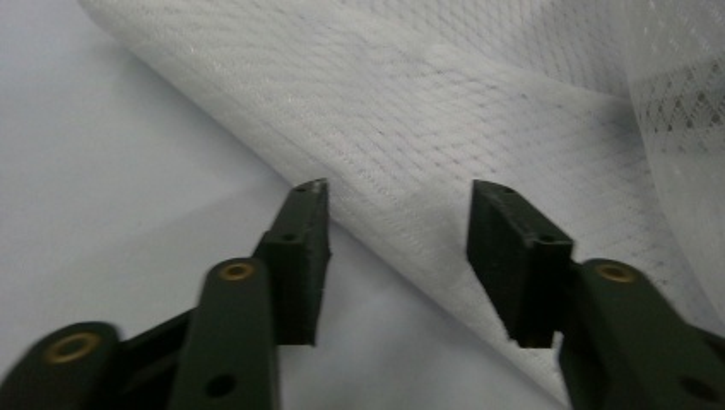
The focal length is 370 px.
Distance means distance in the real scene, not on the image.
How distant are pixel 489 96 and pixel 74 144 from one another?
0.138m

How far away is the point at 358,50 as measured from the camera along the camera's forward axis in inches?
5.26

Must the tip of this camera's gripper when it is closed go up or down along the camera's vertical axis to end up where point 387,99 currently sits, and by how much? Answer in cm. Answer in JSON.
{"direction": "up", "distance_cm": 4.3}

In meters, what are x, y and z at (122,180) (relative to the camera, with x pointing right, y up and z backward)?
(-0.067, 0.007, -0.103)

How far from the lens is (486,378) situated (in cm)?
10.6

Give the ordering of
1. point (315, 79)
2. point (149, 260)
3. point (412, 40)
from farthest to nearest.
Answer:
point (412, 40) > point (315, 79) > point (149, 260)

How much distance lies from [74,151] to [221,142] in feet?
0.129

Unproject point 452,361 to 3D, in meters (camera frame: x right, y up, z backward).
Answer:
(0.026, -0.045, -0.105)

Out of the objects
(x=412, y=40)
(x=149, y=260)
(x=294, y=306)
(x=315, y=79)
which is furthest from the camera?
(x=412, y=40)

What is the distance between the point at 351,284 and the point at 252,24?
0.089m

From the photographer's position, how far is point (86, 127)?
0.106 meters

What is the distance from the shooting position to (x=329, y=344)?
100mm

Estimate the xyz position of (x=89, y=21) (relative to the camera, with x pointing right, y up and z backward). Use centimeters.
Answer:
(-8.7, 5.9, -11.8)

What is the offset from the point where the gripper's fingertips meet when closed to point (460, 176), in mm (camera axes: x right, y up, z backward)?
(23, 16, -11)

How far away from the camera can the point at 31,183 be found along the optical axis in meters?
0.098

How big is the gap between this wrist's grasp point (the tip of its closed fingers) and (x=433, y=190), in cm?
1.7

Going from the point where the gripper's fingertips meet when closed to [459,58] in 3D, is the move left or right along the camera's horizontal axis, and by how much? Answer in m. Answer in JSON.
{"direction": "right", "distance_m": 0.028}

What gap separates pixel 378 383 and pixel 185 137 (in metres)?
0.090

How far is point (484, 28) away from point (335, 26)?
66 millimetres

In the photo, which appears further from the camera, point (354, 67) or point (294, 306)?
point (354, 67)

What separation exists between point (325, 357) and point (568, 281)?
0.206ft

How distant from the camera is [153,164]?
106 mm

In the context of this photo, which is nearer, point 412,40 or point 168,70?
point 168,70

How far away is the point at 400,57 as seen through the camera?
0.452ft

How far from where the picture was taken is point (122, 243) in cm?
9.8

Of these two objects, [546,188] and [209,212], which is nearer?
[209,212]

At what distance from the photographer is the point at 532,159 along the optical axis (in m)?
0.135
